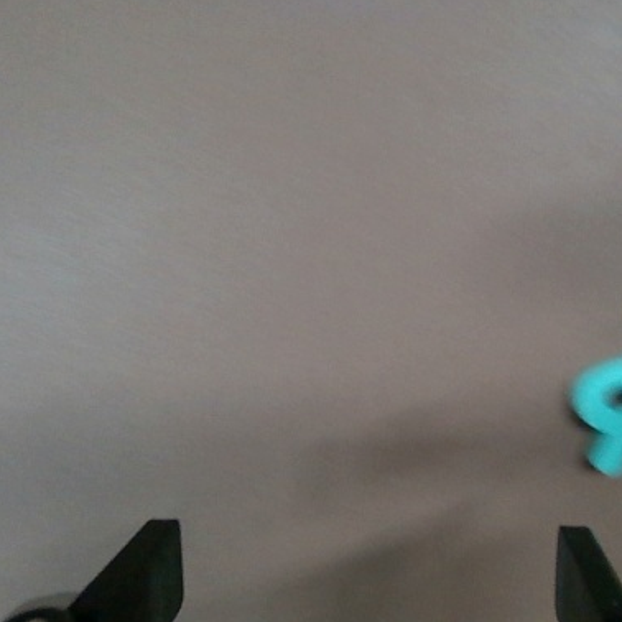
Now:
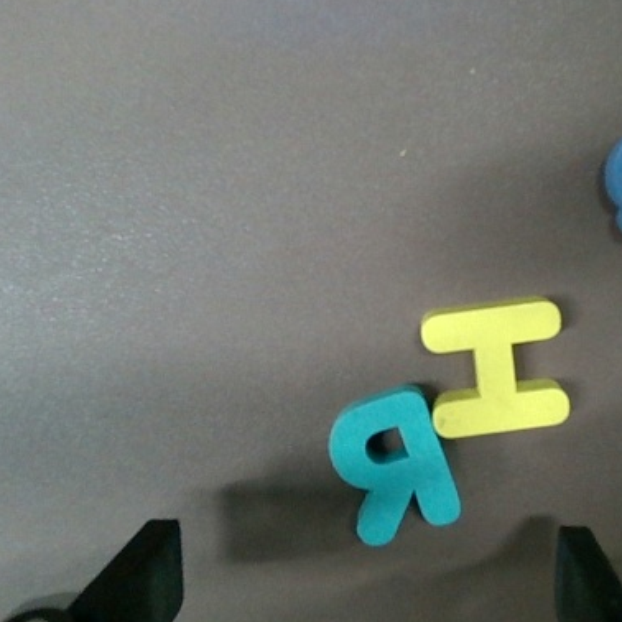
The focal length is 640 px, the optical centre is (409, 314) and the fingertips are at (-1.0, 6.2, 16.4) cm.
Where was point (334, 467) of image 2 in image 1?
[577, 413]
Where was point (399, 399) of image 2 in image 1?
out of view
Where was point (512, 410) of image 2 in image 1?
out of view
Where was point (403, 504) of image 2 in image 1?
out of view
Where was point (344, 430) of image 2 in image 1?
[586, 385]
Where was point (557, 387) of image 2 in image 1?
out of view
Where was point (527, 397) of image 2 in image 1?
out of view
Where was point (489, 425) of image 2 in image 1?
out of view
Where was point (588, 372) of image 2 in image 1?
out of view
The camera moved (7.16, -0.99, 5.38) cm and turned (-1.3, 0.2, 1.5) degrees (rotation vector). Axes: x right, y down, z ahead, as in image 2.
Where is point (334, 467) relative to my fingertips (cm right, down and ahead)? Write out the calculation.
Match in image 1: (577, 413)
Lens distortion: small
Corrected for the turn = (577, 413) rotated by (1.3, -0.2, -1.5) degrees = (576, 394)
Disparity in x = 576 − 334 = 242 px
Pixels from centre = 576 − 409 = 167 px
Depth = (focal length × move right − pixels from centre × move ahead) / disparity = (640 × 7.16 − 167 × 5.38) / 242 = (4582.4 − 898.46) / 242 = 3683.94 / 242 = 15.2 cm
Right of the camera = (x − centre x) × depth / focal length = (334 − 409) × 15.2 / 640 = -1.8 cm
Down from the camera = (y − centre y) × depth / focal length = (467 − 314) × 15.2 / 640 = 3.6 cm
Offset = (right, down, depth) − fingertips = (-1.8, 3.6, 15.2) − (-1.0, 6.2, 16.4) = (-0.8, -2.6, -1.2) cm
Would the fingertips close on that exact spot? no
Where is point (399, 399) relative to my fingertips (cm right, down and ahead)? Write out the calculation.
Match in image 1: out of view, so can't triangulate
Estimated depth ≈ 14.6 cm
Right of the camera = (x − centre x) × depth / focal length = (399 − 409) × 14.6 / 640 = -0.2 cm
Down from the camera = (y − centre y) × depth / focal length = (399 − 314) × 14.6 / 640 = 1.9 cm
Offset = (right, down, depth) − fingertips = (-0.2, 1.9, 14.6) − (-1.0, 6.2, 16.4) = (0.8, -4.3, -1.8) cm
Would the fingertips close on that exact spot? no
